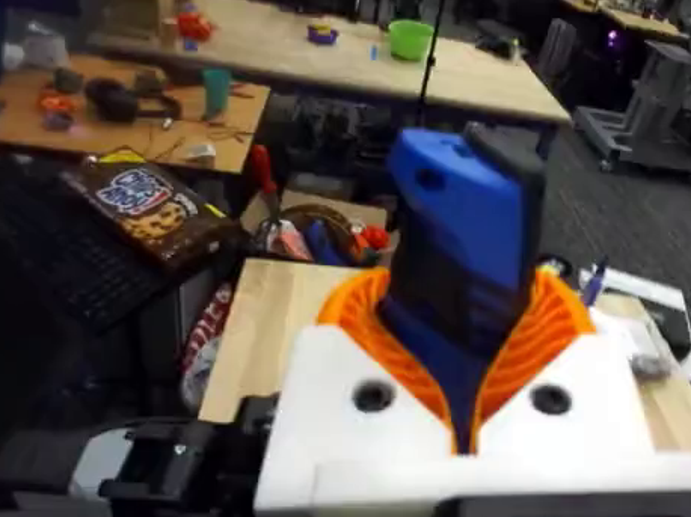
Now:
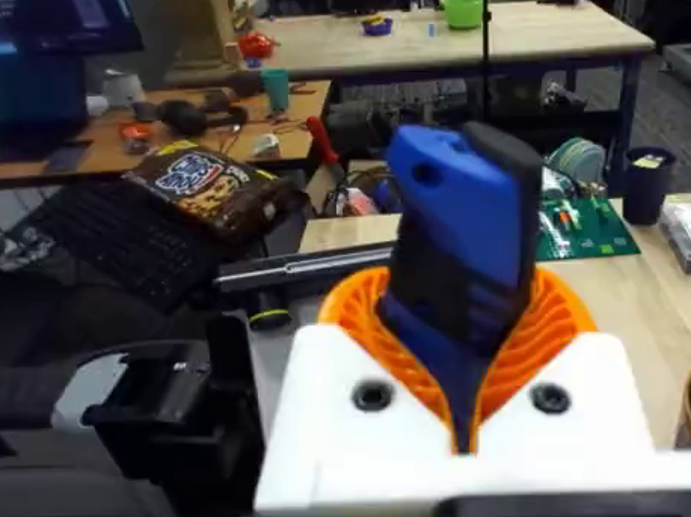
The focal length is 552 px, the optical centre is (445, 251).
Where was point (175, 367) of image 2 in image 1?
[176, 450]
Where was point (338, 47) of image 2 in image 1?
[280, 48]
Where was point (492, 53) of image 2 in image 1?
[429, 95]
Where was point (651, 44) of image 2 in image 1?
[567, 117]
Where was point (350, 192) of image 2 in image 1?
[283, 224]
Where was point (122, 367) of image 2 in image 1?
[128, 443]
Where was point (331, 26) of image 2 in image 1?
[274, 20]
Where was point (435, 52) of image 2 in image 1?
[375, 78]
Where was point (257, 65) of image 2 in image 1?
[193, 48]
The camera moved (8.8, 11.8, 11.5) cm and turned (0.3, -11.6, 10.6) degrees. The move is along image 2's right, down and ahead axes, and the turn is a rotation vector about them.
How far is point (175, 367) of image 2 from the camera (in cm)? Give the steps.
Match in image 1: (176, 450)
Lens distortion: small
Corrected for the turn = (176, 450) rotated by (-0.3, 11.6, -10.6) degrees = (340, 473)
Shift in x = 340 - 175 = 165 px
Pixels from centre = 340 - 445 = -105 px
Depth = (focal length * move right - pixels from centre * move ahead) / shift = (552 * 8.8 - (-105) * 11.5) / 165 = (4857.6 - (-1207.5)) / 165 = 6065.1 / 165 = 36.8 cm
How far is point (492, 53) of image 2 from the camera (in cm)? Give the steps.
Match in image 1: (429, 95)
Lens distortion: small
Corrected for the turn = (429, 95) rotated by (-0.3, 11.6, -10.6) degrees = (512, 92)
Shift in y = 92 - 53 = 39 px
Pixels from centre = 92 - 251 = -159 px
Depth = (focal length * move down - pixels from centre * move ahead) / shift = (552 * 11.8 - (-159) * 11.5) / 39 = (6513.6 - (-1828.5)) / 39 = 8342.1 / 39 = 213.9 cm
